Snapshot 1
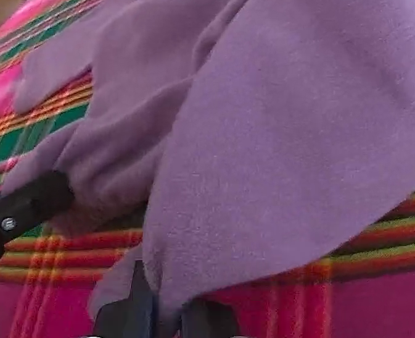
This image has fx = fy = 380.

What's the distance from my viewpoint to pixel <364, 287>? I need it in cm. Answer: 12.4 cm
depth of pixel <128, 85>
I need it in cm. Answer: 22.6 cm
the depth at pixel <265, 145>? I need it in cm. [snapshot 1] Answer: 12.7 cm
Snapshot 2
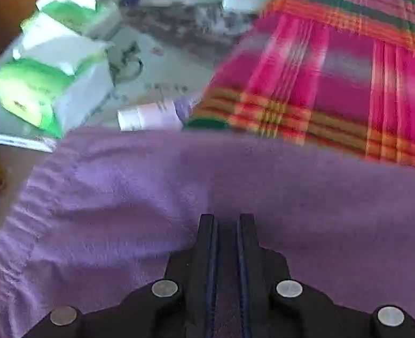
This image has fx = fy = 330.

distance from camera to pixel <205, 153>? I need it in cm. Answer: 14.0 cm
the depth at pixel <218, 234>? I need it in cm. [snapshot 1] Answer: 11.8 cm
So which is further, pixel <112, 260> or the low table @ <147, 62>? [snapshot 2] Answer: The low table @ <147, 62>
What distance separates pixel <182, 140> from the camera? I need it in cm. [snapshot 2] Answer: 14.6 cm
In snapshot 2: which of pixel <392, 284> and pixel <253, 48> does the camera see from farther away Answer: Pixel <253, 48>
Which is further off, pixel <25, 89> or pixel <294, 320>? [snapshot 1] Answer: Pixel <25, 89>
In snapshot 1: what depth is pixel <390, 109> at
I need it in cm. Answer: 12.1 cm
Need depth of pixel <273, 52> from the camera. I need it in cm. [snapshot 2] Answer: 21.9 cm
